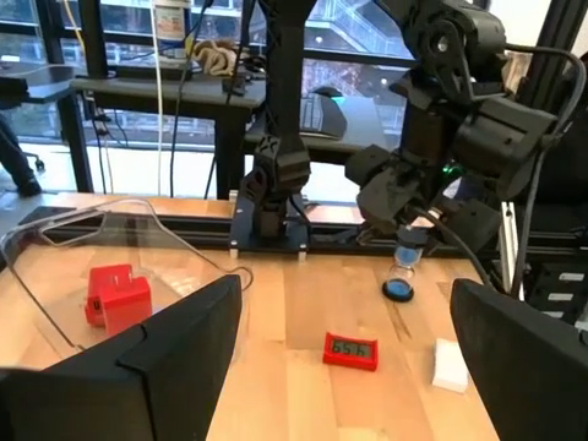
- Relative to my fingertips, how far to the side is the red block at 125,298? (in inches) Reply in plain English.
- To line the gripper up with the red block at 125,298, it needs to move 7.6 in to the left.
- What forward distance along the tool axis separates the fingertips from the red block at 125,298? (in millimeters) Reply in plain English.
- The gripper's remaining advance to be level with the red block at 125,298 is 250 mm.
